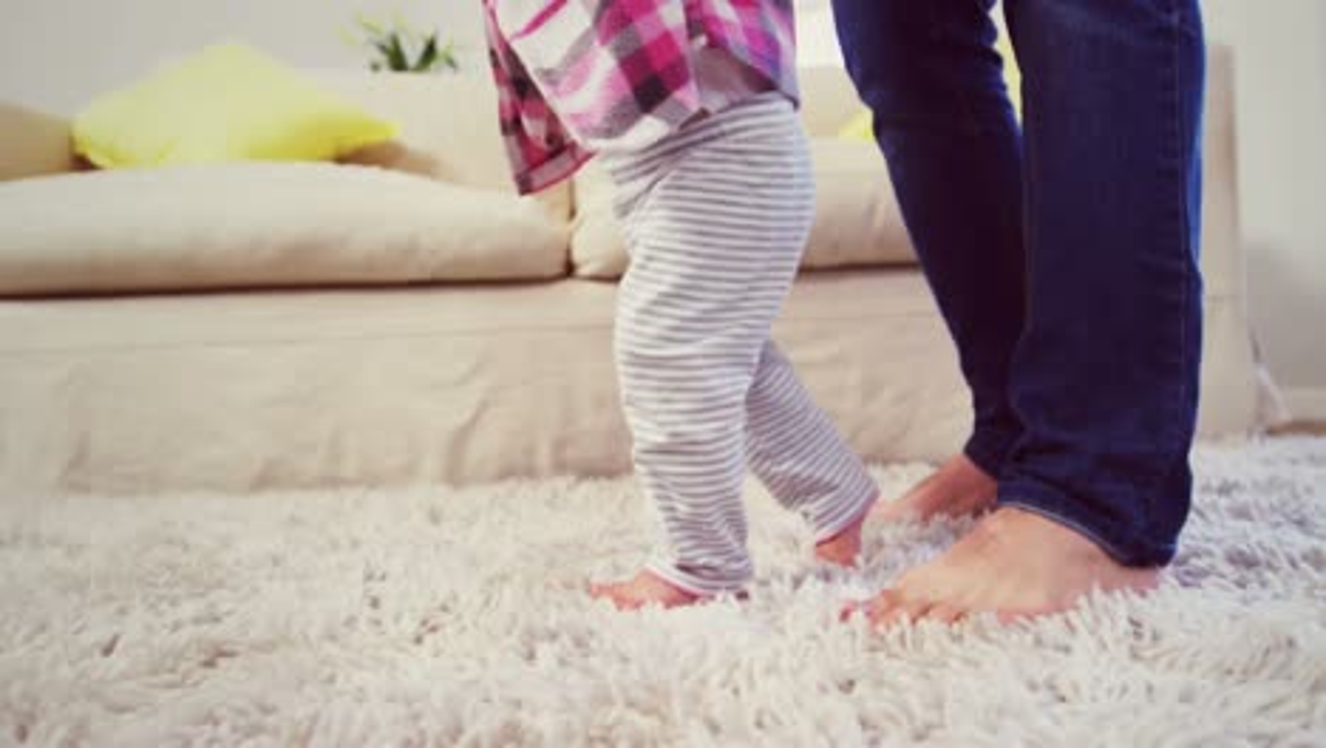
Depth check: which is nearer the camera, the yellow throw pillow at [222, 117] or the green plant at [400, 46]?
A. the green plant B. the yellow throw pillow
B.
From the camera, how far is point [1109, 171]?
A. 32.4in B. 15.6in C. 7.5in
A.
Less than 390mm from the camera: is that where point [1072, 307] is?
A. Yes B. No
B.
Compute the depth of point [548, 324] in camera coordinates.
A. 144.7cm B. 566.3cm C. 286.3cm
A.
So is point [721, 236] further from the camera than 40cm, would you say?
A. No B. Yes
B.
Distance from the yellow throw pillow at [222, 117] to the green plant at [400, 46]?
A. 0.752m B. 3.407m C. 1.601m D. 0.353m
A.
